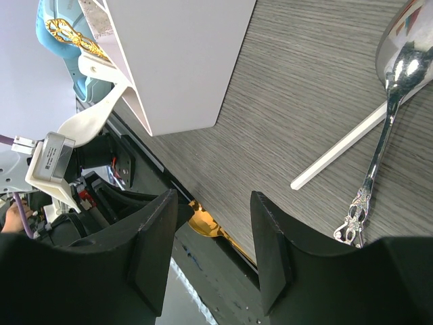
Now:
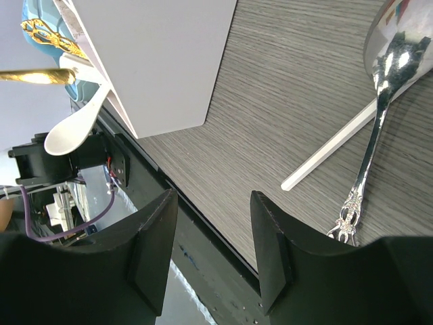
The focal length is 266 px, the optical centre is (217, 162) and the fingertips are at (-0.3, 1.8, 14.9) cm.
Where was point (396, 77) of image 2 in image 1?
[406, 82]
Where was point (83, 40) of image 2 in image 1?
[103, 41]
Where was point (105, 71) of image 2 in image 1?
[128, 68]
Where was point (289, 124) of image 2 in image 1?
[300, 126]
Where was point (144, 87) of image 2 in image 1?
[163, 85]
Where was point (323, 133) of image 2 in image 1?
[333, 134]
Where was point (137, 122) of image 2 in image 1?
[153, 119]
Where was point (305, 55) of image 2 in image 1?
[318, 61]
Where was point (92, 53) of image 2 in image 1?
[118, 51]
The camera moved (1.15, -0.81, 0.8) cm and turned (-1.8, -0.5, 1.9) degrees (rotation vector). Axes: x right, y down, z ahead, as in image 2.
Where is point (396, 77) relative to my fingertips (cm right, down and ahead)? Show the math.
Same point in image 1: (406, 82)
Lens distortion: small
With the camera's turn undone = (406, 82) rotated by (1.8, 0.5, -1.9) degrees = (409, 66)
Parallax in x = 409 - 396 = 13 px
Pixels from centre = 409 - 217 = 192 px
Depth = (focal length * move right - pixels from centre * move ahead) / parallax = (266 * 1.15 - 192 * 0.8) / 13 = (305.9 - 153.6) / 13 = 152.3 / 13 = 11.7 cm
Right of the camera = (x - centre x) * depth / focal length = (396 - 217) * 11.7 / 266 = 7.9 cm
Down from the camera = (y - centre y) * depth / focal length = (77 - 162) * 11.7 / 266 = -3.7 cm
From the fingertips = (right, down, depth) - fingertips = (7.9, -3.7, 11.7) - (-0.3, 1.8, 14.9) = (8.2, -5.5, -3.2) cm
Between the fingers? no
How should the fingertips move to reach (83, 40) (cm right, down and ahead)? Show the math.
Same point in image 1: (103, 41)
Lens distortion: small
With the camera's turn undone = (103, 41) rotated by (1.8, 0.5, -1.9) degrees = (100, 35)
Parallax in x = 100 - 83 = 17 px
Pixels from centre = 100 - 217 = -117 px
Depth = (focal length * move right - pixels from centre * move ahead) / parallax = (266 * 1.15 - (-117) * 0.8) / 17 = (305.9 - (-93.6)) / 17 = 399.5 / 17 = 23.5 cm
Right of the camera ~ -12.0 cm
Down from the camera ~ -10.9 cm
From the fingertips = (right, down, depth) - fingertips = (-12.0, -10.9, 23.5) - (-0.3, 1.8, 14.9) = (-11.7, -12.7, 8.6) cm
Between the fingers? no
